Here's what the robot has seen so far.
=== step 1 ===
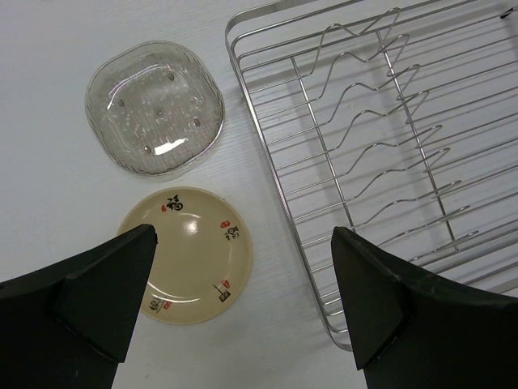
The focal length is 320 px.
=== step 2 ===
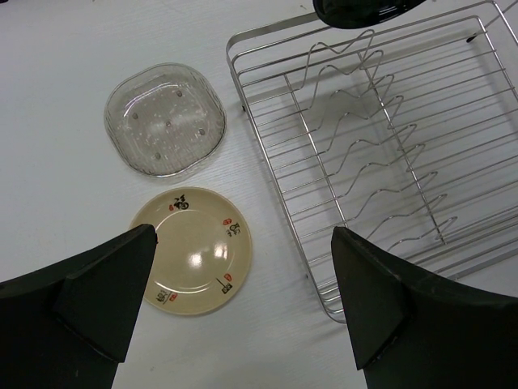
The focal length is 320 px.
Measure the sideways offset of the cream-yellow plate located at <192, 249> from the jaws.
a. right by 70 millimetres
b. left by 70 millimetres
b
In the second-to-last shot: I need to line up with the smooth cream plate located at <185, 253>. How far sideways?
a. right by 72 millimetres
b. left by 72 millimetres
b
